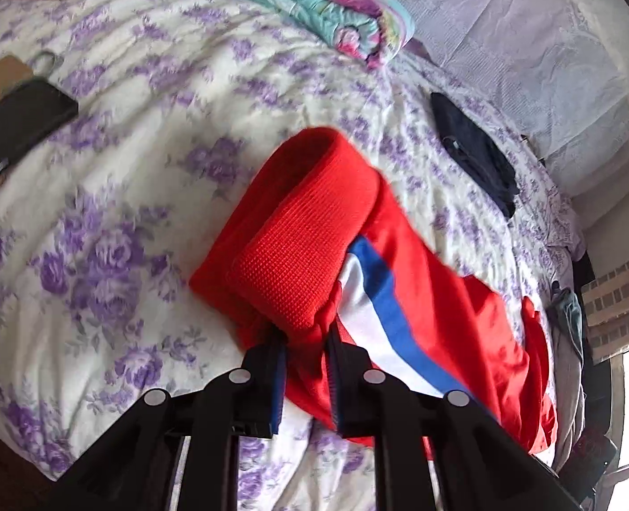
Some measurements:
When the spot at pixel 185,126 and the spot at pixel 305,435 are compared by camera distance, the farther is the spot at pixel 185,126.
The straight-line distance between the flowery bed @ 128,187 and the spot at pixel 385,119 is 12.5 inches.
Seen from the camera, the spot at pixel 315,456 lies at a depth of 4.8 inches.
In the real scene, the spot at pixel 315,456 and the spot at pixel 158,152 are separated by 7.7 inches, point to point.
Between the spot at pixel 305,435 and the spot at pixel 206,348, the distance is 2.8 inches.
